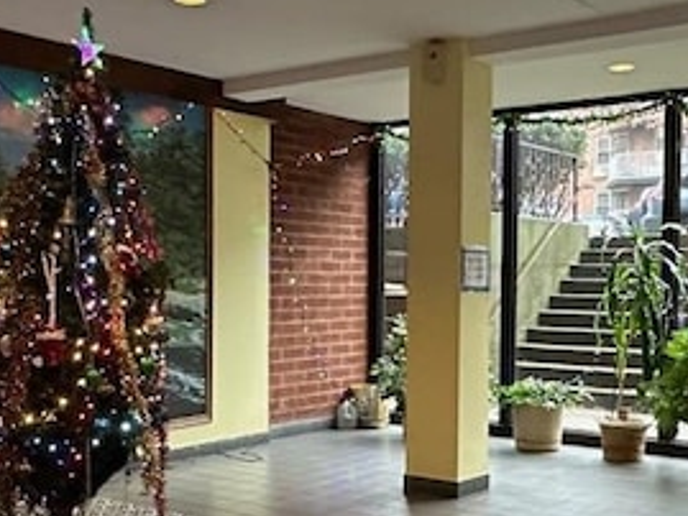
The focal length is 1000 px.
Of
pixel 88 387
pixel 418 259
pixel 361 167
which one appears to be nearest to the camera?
pixel 88 387

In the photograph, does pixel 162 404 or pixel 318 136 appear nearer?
pixel 162 404

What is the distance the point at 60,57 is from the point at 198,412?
2.49m

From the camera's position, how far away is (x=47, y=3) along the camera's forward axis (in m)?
5.14

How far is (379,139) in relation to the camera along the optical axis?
8365mm

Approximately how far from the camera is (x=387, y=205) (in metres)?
8.47

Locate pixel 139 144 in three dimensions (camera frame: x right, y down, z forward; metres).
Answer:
(-1.31, -0.73, 6.55)

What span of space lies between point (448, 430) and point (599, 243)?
3206 millimetres

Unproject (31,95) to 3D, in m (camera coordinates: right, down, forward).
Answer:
(-1.80, -0.93, 5.92)

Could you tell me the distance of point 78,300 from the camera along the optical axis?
357cm

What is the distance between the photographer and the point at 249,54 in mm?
6159

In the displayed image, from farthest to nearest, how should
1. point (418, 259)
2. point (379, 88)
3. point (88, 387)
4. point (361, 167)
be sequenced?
1. point (361, 167)
2. point (379, 88)
3. point (418, 259)
4. point (88, 387)

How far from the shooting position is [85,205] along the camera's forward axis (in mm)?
3655

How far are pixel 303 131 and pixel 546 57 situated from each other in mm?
2608

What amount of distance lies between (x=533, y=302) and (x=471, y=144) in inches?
110

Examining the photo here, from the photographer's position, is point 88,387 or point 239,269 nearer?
point 88,387

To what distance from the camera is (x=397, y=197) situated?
847 cm

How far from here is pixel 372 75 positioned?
20.5ft

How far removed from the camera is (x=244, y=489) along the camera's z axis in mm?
5708

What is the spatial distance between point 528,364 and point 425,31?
3.41 meters

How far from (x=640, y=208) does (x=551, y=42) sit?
2.46m

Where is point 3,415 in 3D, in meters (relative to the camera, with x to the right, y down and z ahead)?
(-1.18, 0.55, 3.51)

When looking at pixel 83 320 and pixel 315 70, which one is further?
pixel 315 70
